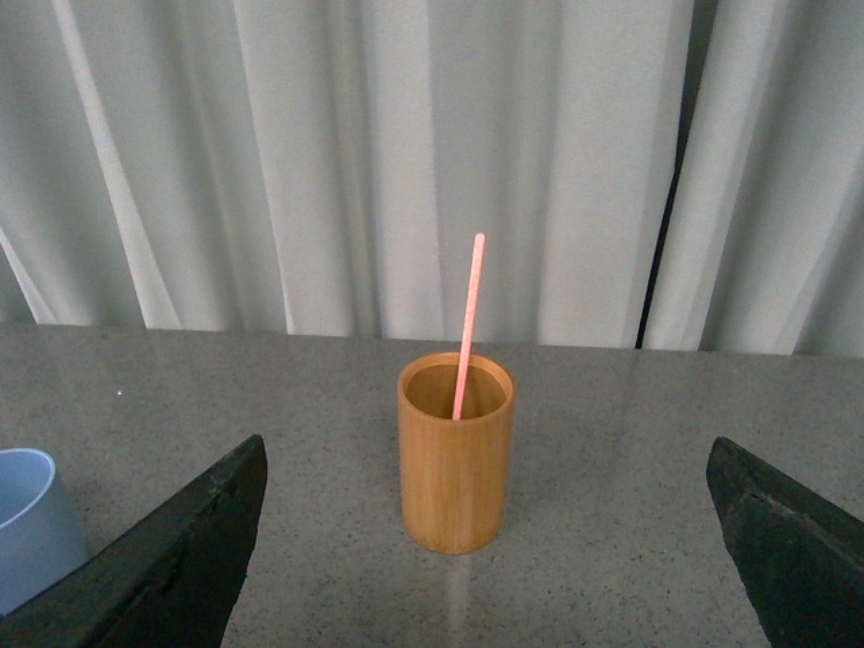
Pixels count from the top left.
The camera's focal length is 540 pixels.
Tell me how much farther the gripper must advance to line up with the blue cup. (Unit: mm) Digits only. 141
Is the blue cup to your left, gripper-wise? yes
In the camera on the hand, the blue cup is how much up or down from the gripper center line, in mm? 211 down
